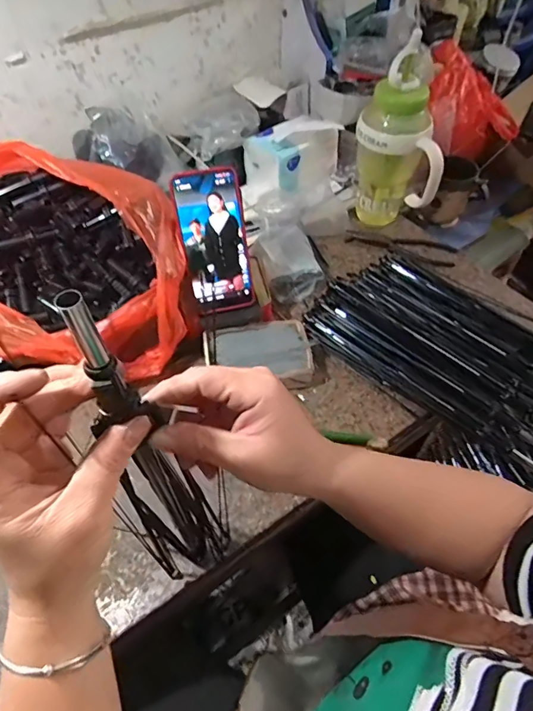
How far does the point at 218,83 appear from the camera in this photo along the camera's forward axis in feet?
2.808

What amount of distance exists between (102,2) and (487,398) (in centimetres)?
76.3

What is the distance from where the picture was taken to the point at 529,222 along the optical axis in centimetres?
109.3

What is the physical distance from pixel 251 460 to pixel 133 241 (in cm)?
36.2

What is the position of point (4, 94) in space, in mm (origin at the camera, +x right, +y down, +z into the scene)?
(-379, -377, 652)

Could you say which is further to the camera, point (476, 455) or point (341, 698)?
point (476, 455)

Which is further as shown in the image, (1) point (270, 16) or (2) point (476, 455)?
(1) point (270, 16)

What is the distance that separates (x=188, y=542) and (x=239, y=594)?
0.759 meters

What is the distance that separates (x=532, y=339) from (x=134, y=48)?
0.743 metres

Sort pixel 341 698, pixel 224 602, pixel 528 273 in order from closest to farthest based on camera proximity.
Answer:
pixel 341 698, pixel 224 602, pixel 528 273

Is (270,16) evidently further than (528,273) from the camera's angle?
No

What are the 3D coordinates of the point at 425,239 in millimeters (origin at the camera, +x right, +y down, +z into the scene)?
(272, -200, 774)

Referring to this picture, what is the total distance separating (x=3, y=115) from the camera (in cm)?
66.7

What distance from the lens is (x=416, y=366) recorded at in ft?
1.873

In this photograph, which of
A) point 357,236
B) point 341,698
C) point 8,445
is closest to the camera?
point 8,445

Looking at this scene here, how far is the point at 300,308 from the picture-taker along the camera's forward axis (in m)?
0.663

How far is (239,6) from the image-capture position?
76.5 centimetres

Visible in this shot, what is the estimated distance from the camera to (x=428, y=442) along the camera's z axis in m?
0.549

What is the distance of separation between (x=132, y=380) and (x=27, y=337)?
5.11 inches

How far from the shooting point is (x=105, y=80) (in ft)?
2.360

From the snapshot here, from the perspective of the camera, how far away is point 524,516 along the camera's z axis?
0.332 m

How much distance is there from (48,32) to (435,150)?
22.38 inches

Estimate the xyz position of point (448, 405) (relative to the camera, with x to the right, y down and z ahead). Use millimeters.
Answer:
(218, 60, 541)
